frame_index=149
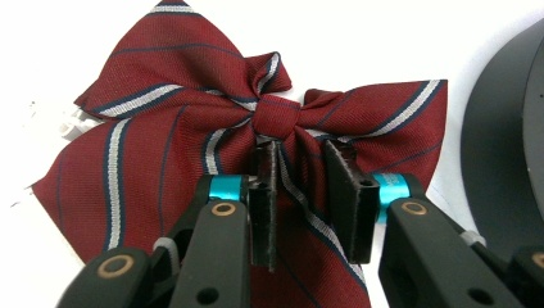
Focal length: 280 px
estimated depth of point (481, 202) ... 10.5 cm.
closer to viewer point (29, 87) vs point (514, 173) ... Point (514, 173).
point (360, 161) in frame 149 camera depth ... 9.5 cm.
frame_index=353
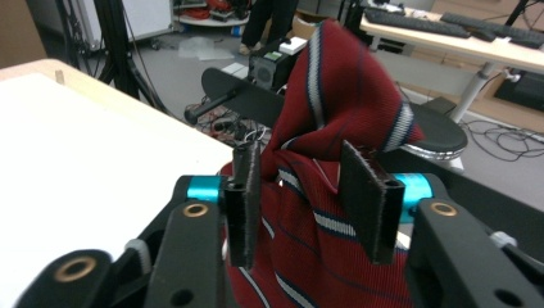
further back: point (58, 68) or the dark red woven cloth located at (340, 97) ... Point (58, 68).
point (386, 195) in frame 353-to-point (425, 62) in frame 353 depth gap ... 146.1 cm.
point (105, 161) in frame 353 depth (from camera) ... 36.8 cm.
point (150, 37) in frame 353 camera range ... 220.5 cm.
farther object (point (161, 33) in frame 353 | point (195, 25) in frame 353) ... Point (195, 25) in frame 353.
